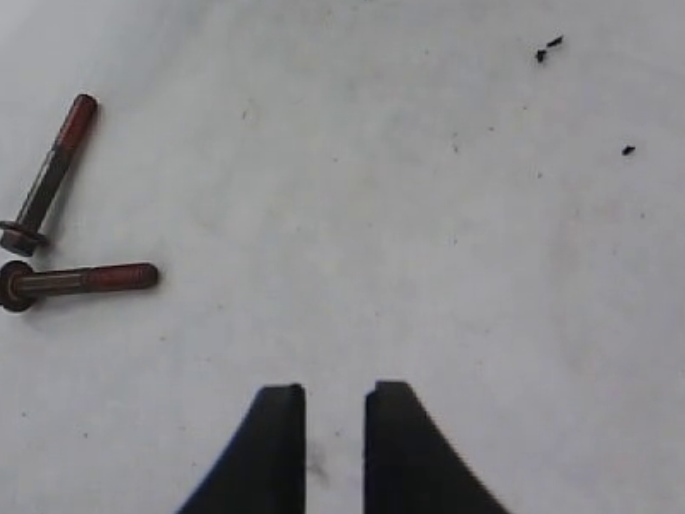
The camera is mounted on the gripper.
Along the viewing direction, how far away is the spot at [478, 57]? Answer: 10.6 inches
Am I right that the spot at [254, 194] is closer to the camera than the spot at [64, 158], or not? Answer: yes
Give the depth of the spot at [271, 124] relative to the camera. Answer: 12.0 inches
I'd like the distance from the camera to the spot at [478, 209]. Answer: 9.9 inches
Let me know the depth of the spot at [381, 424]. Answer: 4.0 inches
